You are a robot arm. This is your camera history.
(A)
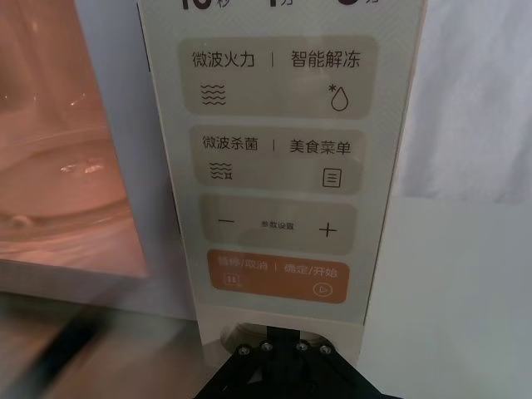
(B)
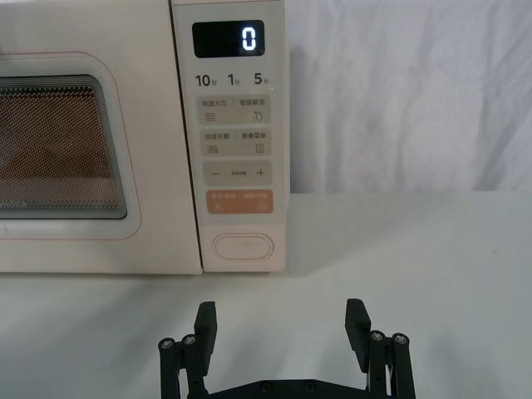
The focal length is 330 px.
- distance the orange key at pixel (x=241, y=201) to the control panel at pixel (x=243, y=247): 4.7 cm
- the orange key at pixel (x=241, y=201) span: 5.8 cm
